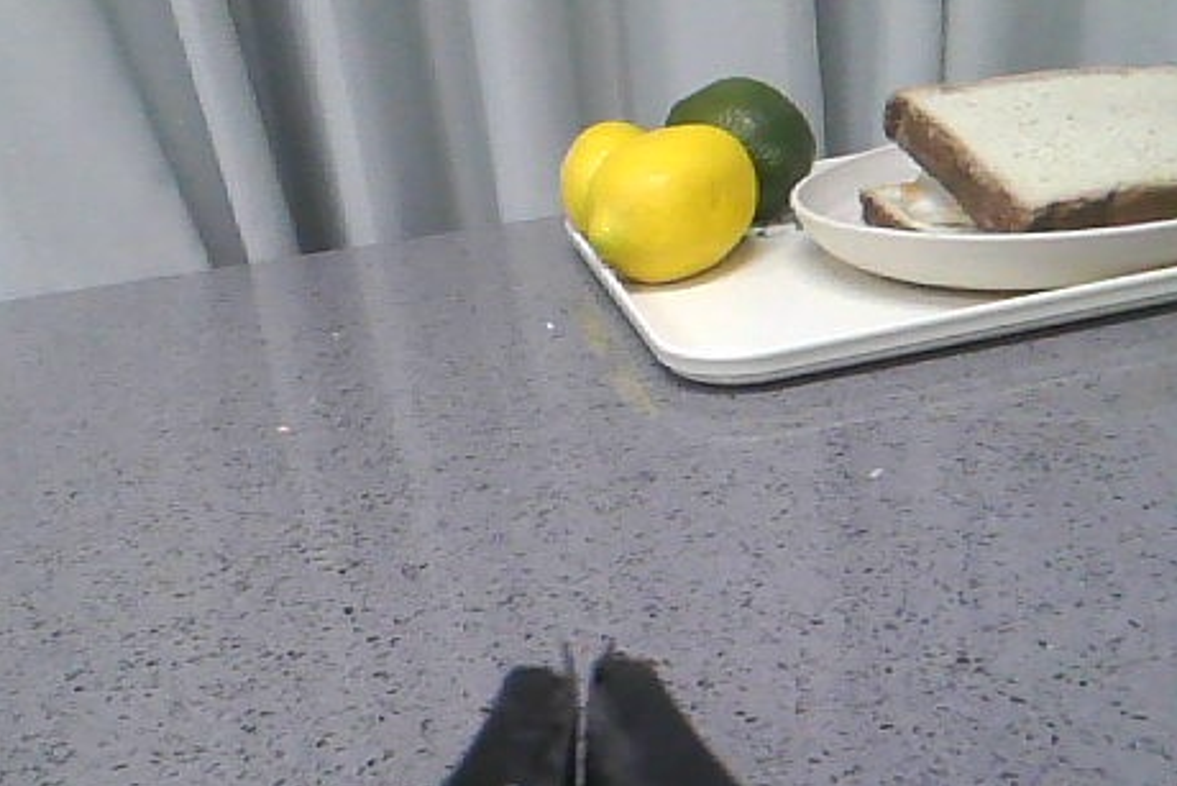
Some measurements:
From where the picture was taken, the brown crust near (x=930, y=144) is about 47.9 cm away.
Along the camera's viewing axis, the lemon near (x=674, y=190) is 50.7 cm out.
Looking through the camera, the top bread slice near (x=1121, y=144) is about 46.4 cm away.
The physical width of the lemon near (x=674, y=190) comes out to 7.0 cm.
